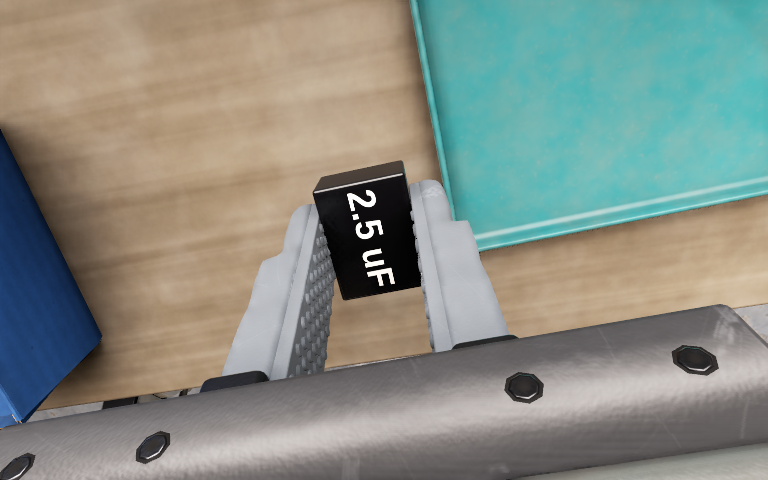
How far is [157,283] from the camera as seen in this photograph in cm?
27.1

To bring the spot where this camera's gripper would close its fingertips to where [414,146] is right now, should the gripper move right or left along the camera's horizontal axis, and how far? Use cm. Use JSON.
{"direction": "right", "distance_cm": 2.0}

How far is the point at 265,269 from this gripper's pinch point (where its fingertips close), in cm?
4.5

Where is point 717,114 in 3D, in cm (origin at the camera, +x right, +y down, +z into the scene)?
(16.6, -6.2, 22.7)

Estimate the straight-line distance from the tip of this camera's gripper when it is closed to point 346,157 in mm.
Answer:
97

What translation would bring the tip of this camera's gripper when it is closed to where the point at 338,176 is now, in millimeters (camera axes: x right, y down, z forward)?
(-10, -13, -7)

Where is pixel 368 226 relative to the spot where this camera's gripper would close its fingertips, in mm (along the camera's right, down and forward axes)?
(-1, 3, -14)

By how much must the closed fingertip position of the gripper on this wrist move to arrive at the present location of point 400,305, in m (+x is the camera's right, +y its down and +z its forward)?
(0.014, 0.046, 0.122)

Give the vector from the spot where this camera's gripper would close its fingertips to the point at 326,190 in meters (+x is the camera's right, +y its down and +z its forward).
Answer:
(-0.013, -0.007, -0.018)

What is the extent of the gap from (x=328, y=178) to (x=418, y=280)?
4.3 cm

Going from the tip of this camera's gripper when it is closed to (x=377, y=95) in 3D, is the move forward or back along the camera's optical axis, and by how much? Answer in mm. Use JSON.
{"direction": "forward", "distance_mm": 77}

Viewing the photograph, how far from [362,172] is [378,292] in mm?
39

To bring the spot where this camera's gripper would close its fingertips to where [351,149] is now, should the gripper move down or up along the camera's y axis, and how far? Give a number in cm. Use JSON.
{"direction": "up", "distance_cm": 4.0}

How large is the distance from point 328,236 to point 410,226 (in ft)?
0.083

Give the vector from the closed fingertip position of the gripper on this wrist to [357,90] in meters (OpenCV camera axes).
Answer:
(-0.009, -0.068, 0.076)

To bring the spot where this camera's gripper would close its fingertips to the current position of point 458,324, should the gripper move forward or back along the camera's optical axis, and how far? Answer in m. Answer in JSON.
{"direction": "back", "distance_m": 0.066}

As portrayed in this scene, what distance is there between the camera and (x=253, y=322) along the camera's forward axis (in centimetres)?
10.2

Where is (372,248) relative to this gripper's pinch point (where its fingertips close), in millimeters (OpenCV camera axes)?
(1, 10, -11)

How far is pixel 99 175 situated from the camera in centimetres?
24.7

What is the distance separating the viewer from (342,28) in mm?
219
